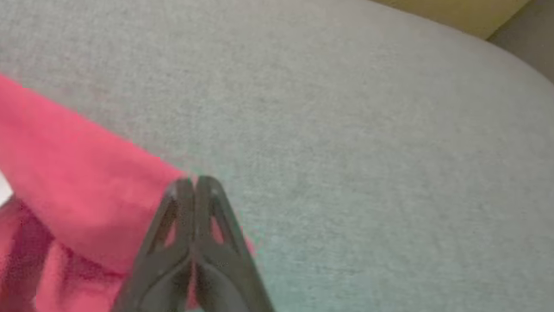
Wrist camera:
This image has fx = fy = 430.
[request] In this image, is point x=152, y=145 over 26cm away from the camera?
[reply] no
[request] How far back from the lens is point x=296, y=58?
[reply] 22.9cm
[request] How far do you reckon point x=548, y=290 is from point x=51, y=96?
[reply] 23.0cm
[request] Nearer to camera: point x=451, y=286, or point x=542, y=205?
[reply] point x=451, y=286
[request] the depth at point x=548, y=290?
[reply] 21.5cm
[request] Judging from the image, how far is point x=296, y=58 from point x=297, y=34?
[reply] 2.3cm
